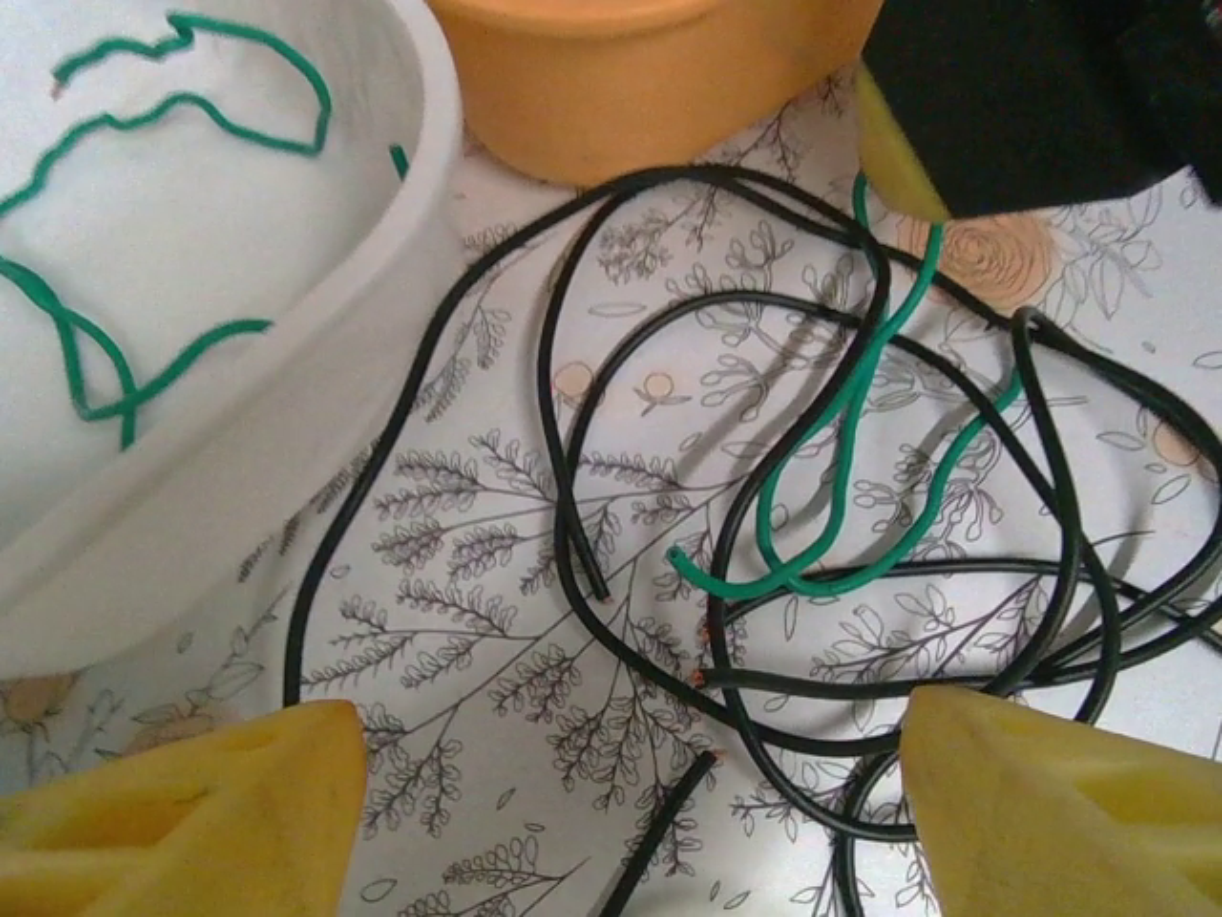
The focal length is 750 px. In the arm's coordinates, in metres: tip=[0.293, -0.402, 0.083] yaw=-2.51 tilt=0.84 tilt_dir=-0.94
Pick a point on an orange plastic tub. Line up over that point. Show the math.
Orange plastic tub: pixel (583, 90)
Spot straight below the gripper: (633, 743)
Gap right in the picture ≈ -0.007 m
Gap up in the picture ≈ 0.123 m
Picture right, in the arm's axes = (cos(yaw), sin(yaw)) = (cos(-2.51), sin(-2.51)) = (-0.807, -0.590)
Picture up, in the arm's axes = (-sin(yaw), cos(yaw)) = (0.590, -0.807)
Move = gap right * picture right + gap up * picture up = -0.007 * (-0.807, -0.590) + 0.123 * (0.590, -0.807) = (0.078, -0.095) m
Goal = tip + move = (0.293, -0.402) + (0.078, -0.095) = (0.371, -0.497) m
Distance to move = sqrt(0.078^2 + (-0.095)^2) = 0.123 m
Lined up already (within 0.02 m)? 0.123 >= 0.02, so no
